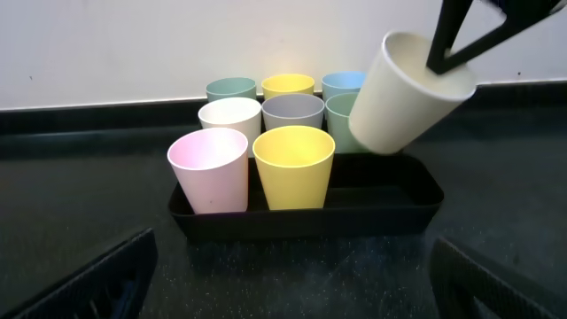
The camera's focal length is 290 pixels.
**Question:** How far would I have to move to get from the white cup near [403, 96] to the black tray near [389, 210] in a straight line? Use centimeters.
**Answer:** 11

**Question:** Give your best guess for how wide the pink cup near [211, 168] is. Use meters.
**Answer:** 0.07

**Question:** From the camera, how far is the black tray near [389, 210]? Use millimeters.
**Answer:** 262

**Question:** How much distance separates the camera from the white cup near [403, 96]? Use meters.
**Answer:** 0.20

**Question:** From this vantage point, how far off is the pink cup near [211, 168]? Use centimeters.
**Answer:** 25

